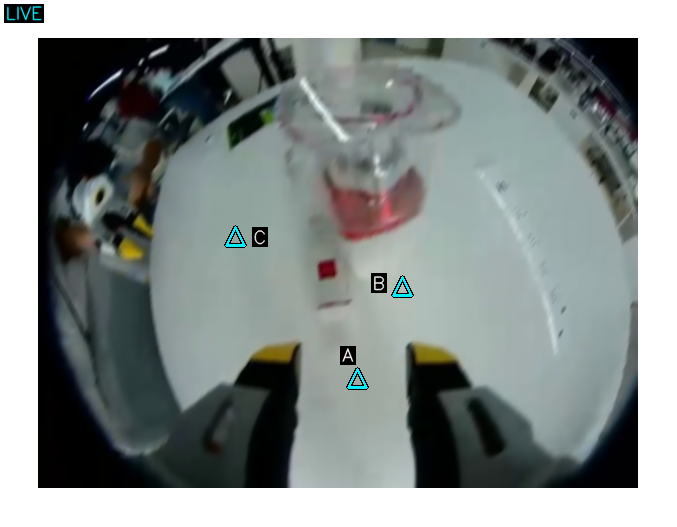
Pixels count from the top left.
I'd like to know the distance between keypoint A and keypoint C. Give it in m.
0.213
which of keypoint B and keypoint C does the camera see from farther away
keypoint C
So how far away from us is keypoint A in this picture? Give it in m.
0.160
